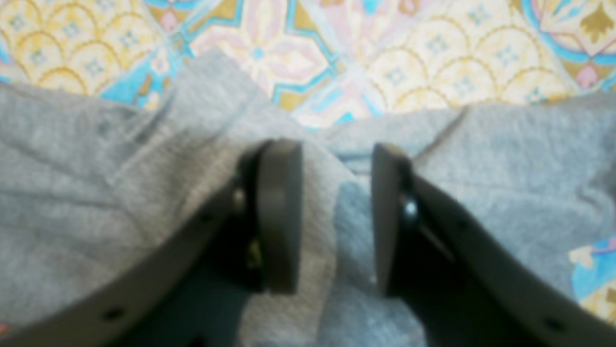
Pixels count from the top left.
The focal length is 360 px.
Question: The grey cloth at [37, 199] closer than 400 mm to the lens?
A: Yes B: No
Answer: A

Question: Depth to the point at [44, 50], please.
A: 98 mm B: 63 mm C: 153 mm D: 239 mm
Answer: D

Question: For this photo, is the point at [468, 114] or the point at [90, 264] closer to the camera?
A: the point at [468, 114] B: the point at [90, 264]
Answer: A

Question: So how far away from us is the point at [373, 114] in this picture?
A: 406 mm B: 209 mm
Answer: B

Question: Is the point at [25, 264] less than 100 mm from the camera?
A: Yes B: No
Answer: B

